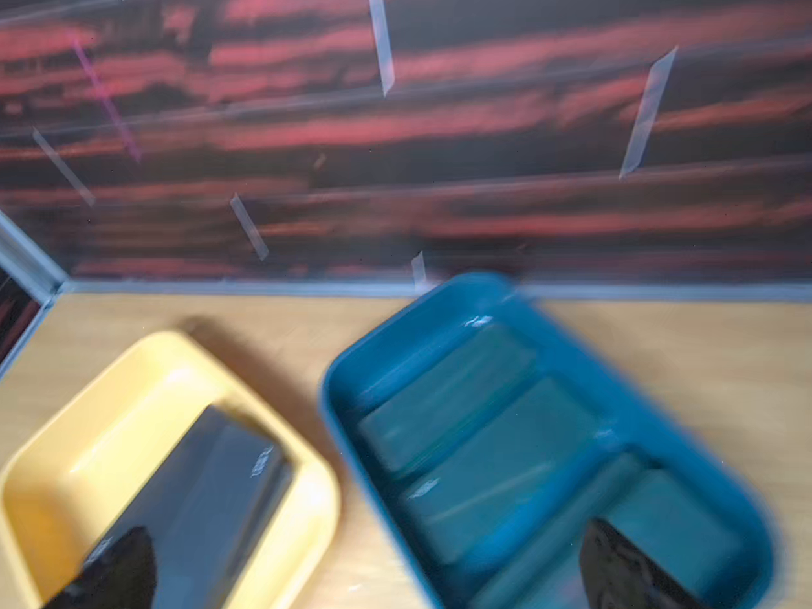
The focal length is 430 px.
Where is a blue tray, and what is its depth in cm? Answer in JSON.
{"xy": [476, 299], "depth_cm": 51.6}
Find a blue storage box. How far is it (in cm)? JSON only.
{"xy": [489, 540], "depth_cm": 38.8}
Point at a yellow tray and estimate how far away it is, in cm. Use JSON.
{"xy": [84, 465], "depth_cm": 54.2}
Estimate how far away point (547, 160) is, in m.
0.440
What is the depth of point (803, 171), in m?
0.402
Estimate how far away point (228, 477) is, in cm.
44.7
